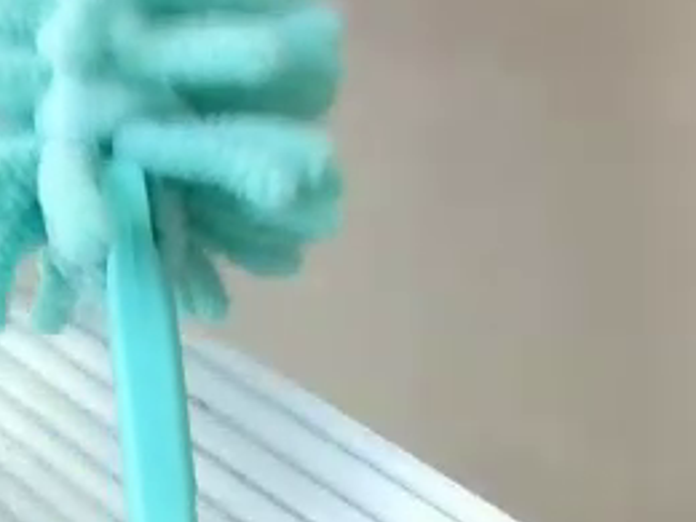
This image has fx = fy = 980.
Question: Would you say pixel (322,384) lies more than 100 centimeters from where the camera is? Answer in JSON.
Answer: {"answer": false}

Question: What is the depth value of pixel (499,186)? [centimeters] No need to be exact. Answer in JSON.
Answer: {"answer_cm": 50}

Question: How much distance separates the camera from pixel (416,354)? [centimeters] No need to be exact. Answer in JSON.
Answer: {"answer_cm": 51}

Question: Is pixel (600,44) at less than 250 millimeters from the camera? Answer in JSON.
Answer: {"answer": false}

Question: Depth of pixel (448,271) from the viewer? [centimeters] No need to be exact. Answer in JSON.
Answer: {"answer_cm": 51}

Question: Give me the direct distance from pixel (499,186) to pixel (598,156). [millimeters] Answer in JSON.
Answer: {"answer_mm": 55}

